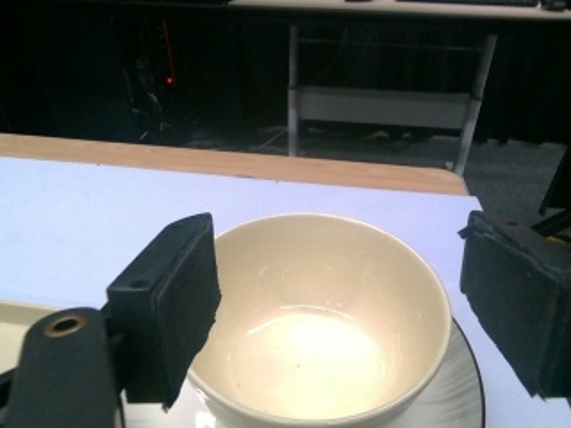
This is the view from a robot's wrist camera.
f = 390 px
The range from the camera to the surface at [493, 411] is 0.20 m.
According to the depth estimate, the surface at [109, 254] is 0.31 m from the camera.
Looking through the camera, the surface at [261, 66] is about 1.64 m away.
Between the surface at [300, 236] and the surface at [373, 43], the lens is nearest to the surface at [300, 236].
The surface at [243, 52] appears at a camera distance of 1.60 m.
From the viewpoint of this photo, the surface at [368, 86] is 1.67 m away.
